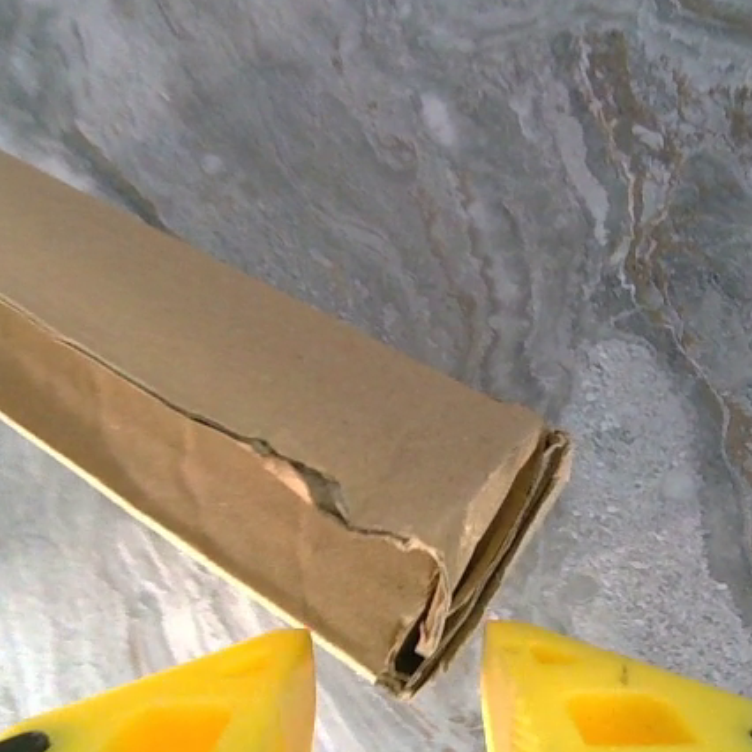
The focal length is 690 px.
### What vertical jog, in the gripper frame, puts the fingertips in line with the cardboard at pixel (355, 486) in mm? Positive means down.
-22

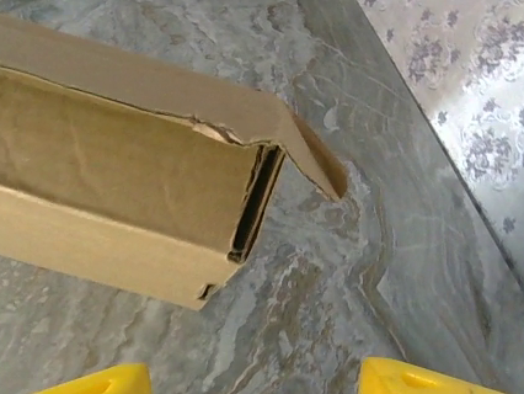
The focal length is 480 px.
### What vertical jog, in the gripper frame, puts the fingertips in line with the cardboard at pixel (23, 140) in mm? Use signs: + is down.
-27

